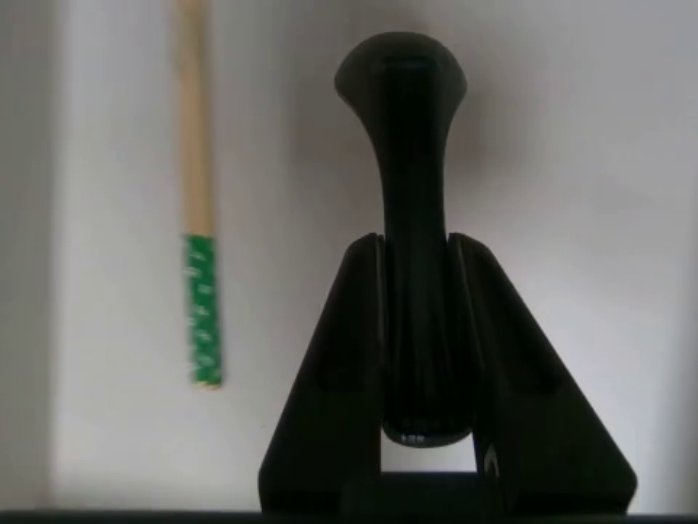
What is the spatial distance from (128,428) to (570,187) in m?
0.259

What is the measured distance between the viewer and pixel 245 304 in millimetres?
241

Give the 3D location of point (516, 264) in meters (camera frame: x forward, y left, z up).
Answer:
(0.226, -0.082, -0.001)

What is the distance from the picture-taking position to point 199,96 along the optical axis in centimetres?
21.5

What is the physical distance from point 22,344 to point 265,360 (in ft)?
0.387

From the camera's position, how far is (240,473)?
0.846 feet

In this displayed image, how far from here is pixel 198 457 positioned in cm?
26.0

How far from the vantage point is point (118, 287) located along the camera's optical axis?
0.245 meters

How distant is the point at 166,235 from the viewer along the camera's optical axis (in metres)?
0.237

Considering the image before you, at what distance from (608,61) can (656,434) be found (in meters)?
0.182

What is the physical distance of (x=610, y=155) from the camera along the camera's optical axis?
211 mm

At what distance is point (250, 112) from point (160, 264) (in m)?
0.088

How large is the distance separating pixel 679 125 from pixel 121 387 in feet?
0.994

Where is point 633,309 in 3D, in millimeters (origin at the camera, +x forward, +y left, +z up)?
(221, -139, -23)

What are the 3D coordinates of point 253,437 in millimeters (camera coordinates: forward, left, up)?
(255, 50, -93)

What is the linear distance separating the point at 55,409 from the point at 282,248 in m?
0.155

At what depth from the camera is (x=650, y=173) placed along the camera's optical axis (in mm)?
210

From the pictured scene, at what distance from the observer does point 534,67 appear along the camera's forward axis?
0.204 metres
